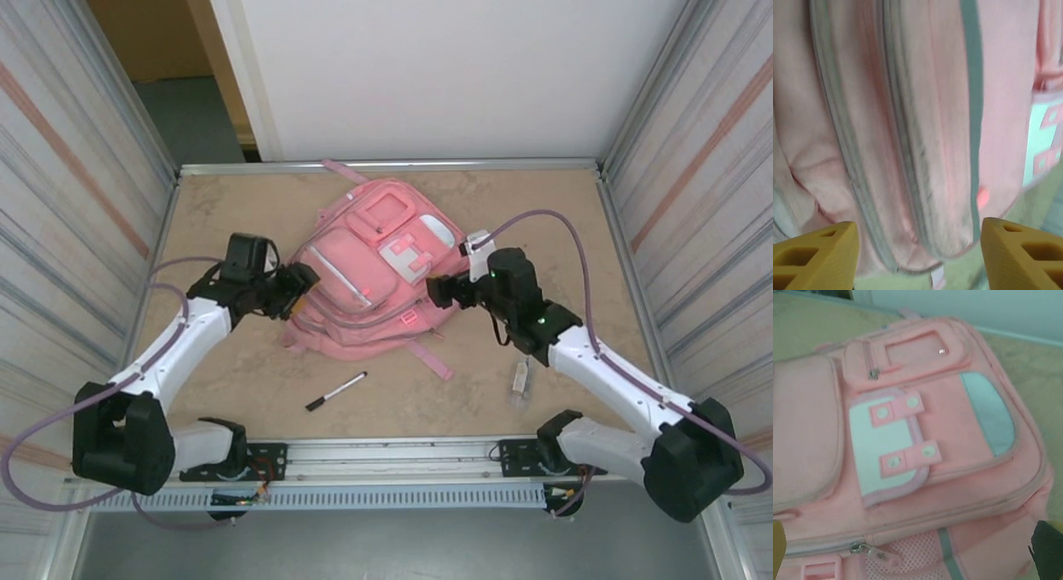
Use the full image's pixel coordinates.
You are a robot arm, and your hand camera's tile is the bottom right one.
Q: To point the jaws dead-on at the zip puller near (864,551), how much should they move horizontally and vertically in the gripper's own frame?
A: 3.7 cm to the left; 10.1 cm down
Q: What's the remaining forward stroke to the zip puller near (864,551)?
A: ~7.5 cm
